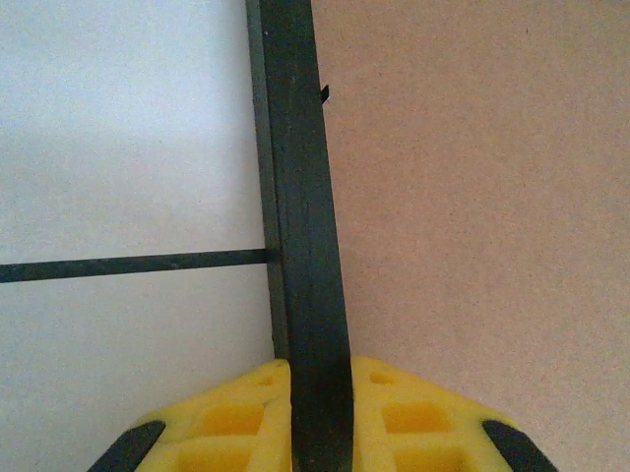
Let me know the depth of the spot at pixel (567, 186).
About 153 millimetres.
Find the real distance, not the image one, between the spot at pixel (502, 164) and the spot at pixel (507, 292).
About 47 millimetres.
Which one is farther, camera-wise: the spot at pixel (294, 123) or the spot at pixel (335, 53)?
The spot at pixel (335, 53).
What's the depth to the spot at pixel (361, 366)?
About 86 millimetres.
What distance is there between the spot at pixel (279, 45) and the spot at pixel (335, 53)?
About 28 millimetres.
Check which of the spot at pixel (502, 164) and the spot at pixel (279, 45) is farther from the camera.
The spot at pixel (502, 164).
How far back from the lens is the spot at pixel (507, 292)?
About 133 millimetres.
